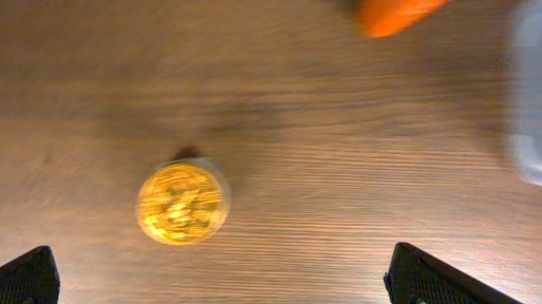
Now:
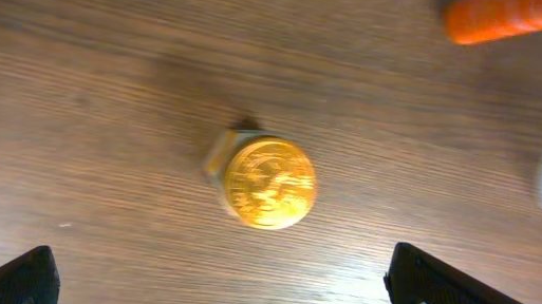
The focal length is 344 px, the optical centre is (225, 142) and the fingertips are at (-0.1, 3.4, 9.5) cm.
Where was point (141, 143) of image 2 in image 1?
[100, 186]
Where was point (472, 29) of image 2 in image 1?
[388, 18]
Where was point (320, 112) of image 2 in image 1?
[255, 129]
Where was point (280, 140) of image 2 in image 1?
[183, 164]
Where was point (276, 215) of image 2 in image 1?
[190, 230]
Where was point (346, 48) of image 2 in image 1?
[266, 66]
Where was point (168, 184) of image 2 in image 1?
[129, 217]
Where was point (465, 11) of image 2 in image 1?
[376, 3]
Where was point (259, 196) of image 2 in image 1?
[172, 216]
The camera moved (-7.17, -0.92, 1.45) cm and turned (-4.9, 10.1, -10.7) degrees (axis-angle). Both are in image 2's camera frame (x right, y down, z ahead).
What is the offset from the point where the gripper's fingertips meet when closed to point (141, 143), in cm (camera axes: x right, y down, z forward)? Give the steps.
Same point in image 1: (100, 186)
Lens distortion: small
Corrected for the turn = (100, 186) rotated by (4.9, -10.1, 10.7) degrees = (23, 127)
Shift in x = 23 - 141 = -118 px
Pixels from centre = 23 - 225 = -202 px
Depth = (focal length * move right - pixels from centre * move ahead) / shift = (344 * (-7.17) - (-202) * 1.45) / (-118) = (-2466.48 - (-292.9)) / (-118) = -2173.58 / (-118) = 18.4 cm
Right of the camera = (x - centre x) * depth / focal length = (141 - 225) * 18.4 / 344 = -4.5 cm
Down from the camera = (y - centre y) * depth / focal length = (143 - 142) * 18.4 / 344 = 0.1 cm
Offset = (right, down, depth) - fingertips = (-4.5, 0.1, 18.4) - (-0.1, 3.4, 9.5) = (-4.4, -3.3, 8.9) cm
Is that point where the fingertips would close? no
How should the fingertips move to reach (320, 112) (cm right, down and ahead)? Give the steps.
Same point in image 1: (255, 129)
Lens distortion: small
Corrected for the turn = (255, 129) rotated by (4.9, -10.1, 10.7) degrees = (199, 100)
Shift in x = 199 - 320 = -121 px
Pixels from centre = 199 - 225 = -26 px
Depth = (focal length * move right - pixels from centre * move ahead) / shift = (344 * (-7.17) - (-26) * 1.45) / (-121) = (-2466.48 - (-37.7)) / (-121) = -2428.78 / (-121) = 20.1 cm
Right of the camera = (x - centre x) * depth / focal length = (320 - 225) * 20.1 / 344 = 5.6 cm
Down from the camera = (y - centre y) * depth / focal length = (112 - 142) * 20.1 / 344 = -1.8 cm
Offset = (right, down, depth) - fingertips = (5.6, -1.8, 20.1) - (-0.1, 3.4, 9.5) = (5.7, -5.2, 10.6) cm
Is that point where the fingertips would close? no
